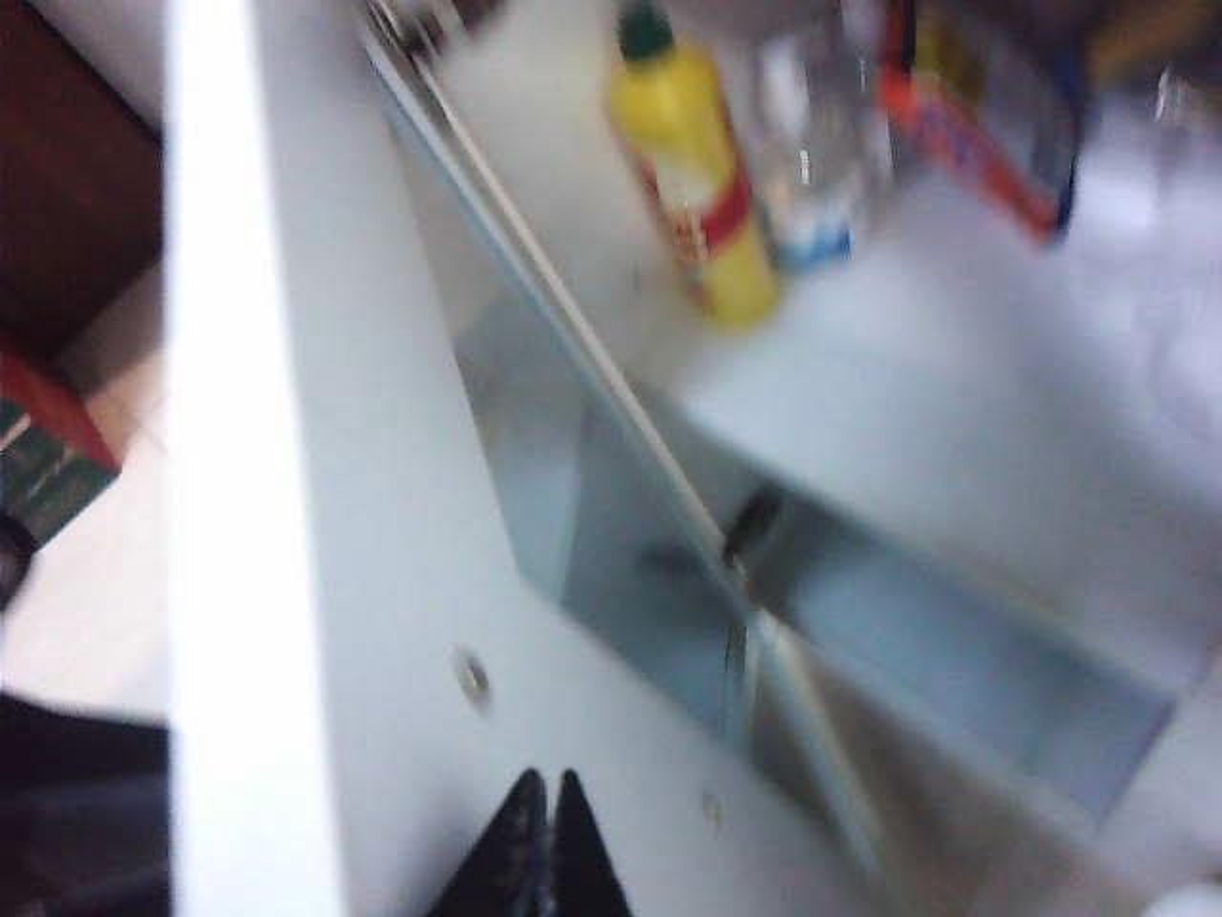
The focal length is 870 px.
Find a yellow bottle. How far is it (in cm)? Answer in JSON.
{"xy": [669, 106], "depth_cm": 43.9}
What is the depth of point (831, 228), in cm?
56.9
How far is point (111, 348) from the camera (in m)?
1.67
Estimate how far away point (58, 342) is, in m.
1.69
